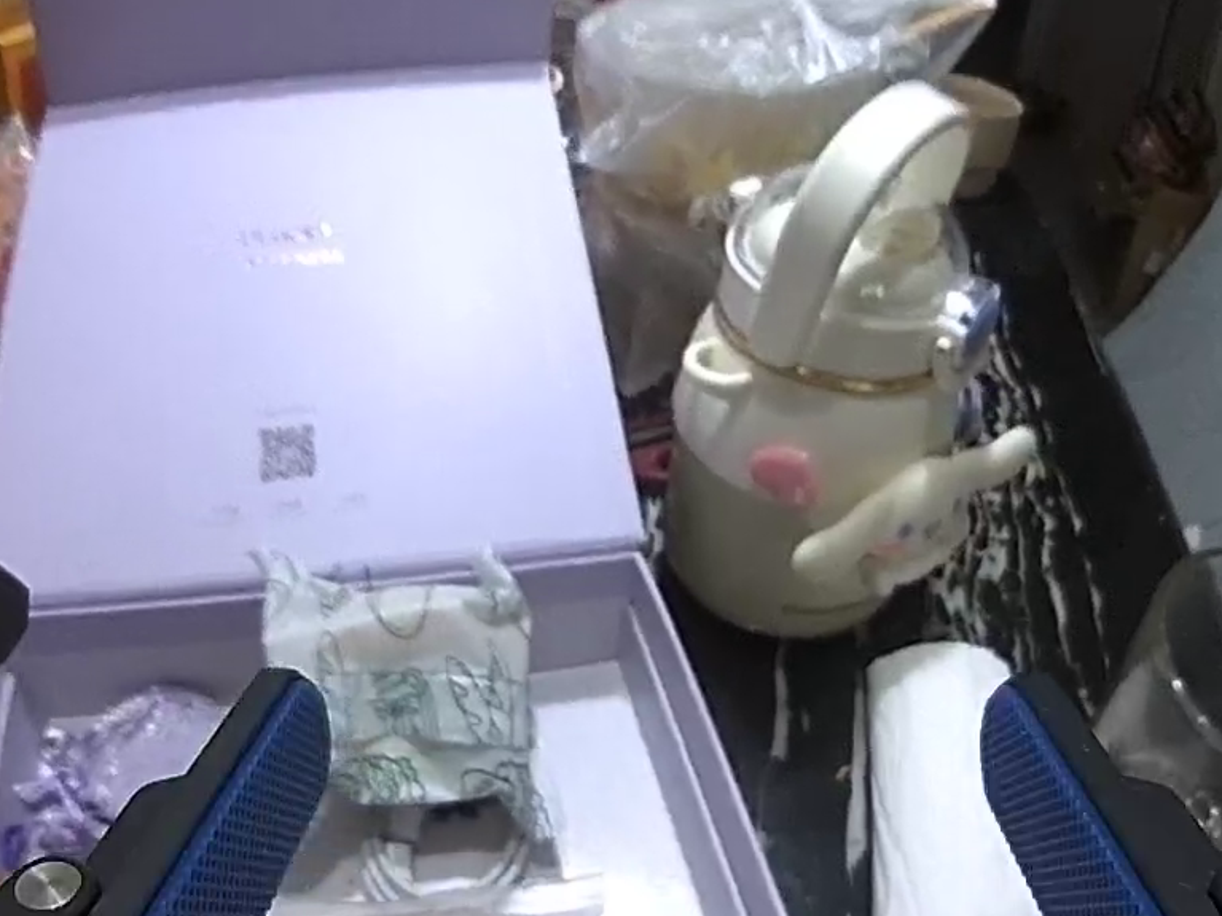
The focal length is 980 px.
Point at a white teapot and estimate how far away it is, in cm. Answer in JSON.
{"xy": [821, 481], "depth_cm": 29.4}
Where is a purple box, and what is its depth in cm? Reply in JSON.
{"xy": [298, 238], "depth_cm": 33.8}
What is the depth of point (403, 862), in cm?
26.1
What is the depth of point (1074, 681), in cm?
34.9
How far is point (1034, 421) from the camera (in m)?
0.486
